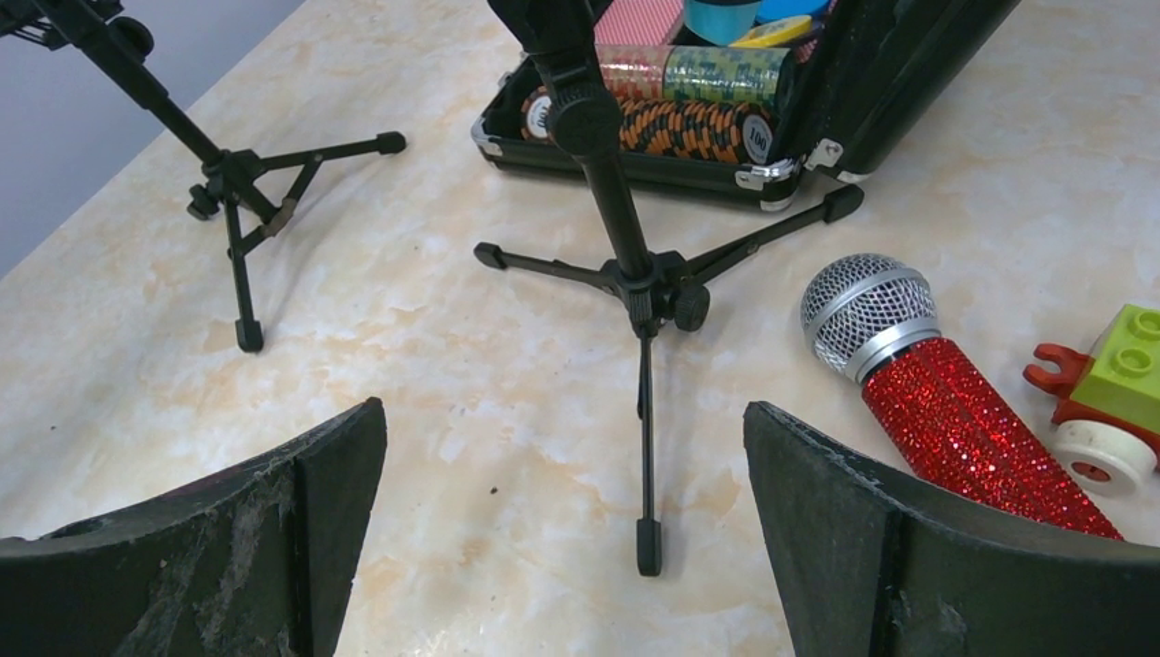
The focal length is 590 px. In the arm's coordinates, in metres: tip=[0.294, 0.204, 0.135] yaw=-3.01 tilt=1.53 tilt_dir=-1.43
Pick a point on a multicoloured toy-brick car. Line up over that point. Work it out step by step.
Multicoloured toy-brick car: pixel (1115, 397)
Going straight down, the gripper lands at: (651, 548)
Gap right in the image ≈ 0.161 m
Gap up in the image ≈ 0.023 m
Image right, in the arm's axes = (cos(yaw), sin(yaw)) = (cos(-3.01), sin(-3.01)) = (-0.991, -0.131)
Image up, in the arm's axes = (-sin(yaw), cos(yaw)) = (0.131, -0.991)
Move = gap right * image right + gap up * image up = 0.161 * (-0.991, -0.131) + 0.023 * (0.131, -0.991) = (-0.157, -0.044) m
Goal = tip + move = (0.294, 0.204) + (-0.157, -0.044) = (0.137, 0.160) m
Length of the move = sqrt((-0.157)^2 + (-0.044)^2) = 0.163 m
Lined up before the move (within 0.02 m)? 0.163 >= 0.02, so no
